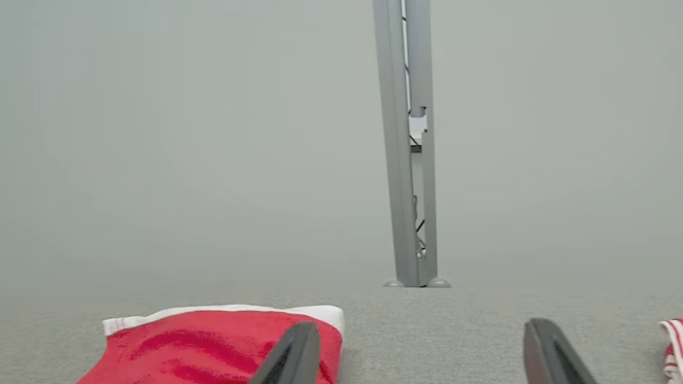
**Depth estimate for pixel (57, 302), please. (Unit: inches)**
Seen from the camera, pixel (57, 302) lies at a depth of 22.0 inches.

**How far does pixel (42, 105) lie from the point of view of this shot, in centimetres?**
Pixel (42, 105) has a depth from the camera of 86.6 centimetres.

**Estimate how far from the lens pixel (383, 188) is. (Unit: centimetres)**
Pixel (383, 188) is at a depth of 76.3 centimetres.

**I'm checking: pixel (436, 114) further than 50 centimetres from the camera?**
Yes.

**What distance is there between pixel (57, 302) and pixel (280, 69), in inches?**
In the real scene, pixel (57, 302) and pixel (280, 69) are separated by 16.1 inches, point to point.

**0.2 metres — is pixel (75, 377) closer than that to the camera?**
No.

